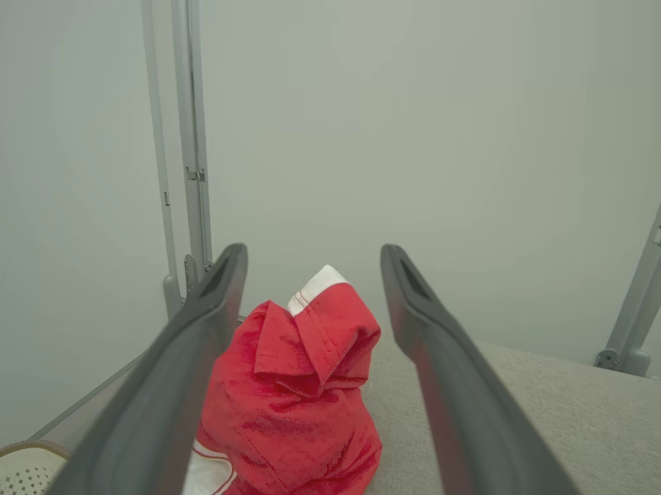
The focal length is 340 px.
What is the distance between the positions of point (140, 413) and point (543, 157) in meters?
0.73

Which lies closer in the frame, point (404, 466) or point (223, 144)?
point (404, 466)

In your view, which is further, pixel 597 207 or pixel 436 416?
pixel 597 207

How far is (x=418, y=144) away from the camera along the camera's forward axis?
0.68 metres

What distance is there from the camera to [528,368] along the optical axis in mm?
437

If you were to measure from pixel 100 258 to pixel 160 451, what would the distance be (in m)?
0.72

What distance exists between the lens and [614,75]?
0.56m

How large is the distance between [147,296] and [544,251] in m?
0.87

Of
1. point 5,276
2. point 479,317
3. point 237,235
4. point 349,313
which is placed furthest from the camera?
point 237,235

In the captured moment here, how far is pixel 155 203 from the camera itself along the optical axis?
750 millimetres

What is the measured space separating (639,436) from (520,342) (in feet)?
1.37

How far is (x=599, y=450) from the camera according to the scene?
1.065 feet

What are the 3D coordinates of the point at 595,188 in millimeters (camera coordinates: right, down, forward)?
(468, -106, 620)

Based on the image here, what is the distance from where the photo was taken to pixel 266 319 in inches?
10.48

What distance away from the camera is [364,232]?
779 millimetres

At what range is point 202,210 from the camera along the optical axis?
2.926ft

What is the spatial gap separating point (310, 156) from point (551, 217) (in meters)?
0.49

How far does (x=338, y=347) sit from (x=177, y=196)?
73.4cm

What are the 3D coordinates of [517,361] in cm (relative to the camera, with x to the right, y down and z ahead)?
(23.6, 14.5, 44.7)

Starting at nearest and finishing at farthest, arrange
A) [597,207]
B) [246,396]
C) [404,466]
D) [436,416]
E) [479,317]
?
1. [436,416]
2. [246,396]
3. [404,466]
4. [597,207]
5. [479,317]

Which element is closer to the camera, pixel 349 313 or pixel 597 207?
pixel 349 313

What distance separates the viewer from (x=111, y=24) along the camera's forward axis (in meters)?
0.55

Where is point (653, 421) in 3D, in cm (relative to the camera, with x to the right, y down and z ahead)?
(33.5, 18.2, 36.4)
